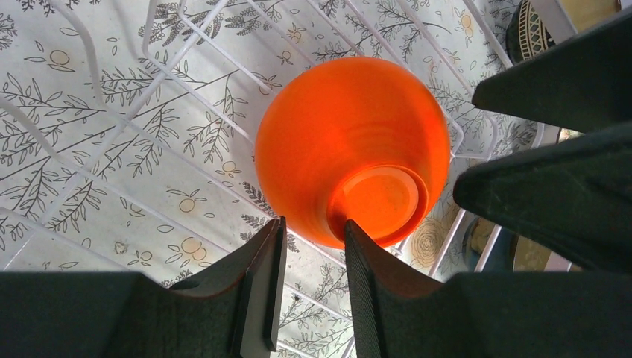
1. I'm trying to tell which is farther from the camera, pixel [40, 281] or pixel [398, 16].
pixel [398, 16]
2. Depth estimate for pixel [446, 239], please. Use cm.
29 cm
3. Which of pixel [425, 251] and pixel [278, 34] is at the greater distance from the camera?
pixel [425, 251]
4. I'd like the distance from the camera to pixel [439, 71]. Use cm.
28 cm
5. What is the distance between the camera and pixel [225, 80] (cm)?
20 cm
